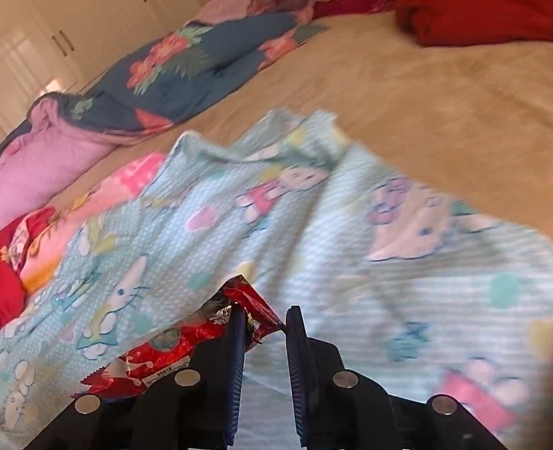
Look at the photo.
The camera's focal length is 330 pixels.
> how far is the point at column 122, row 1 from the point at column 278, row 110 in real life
255.8 centimetres
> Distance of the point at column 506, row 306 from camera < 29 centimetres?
Yes
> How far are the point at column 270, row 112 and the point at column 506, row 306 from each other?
47.2 centimetres
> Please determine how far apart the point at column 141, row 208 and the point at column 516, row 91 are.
51.5 centimetres
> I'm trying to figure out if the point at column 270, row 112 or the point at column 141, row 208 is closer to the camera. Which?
The point at column 141, row 208
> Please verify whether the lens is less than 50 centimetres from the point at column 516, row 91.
Yes
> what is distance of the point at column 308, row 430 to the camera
6.2 centimetres
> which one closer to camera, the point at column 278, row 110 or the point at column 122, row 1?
The point at column 278, row 110
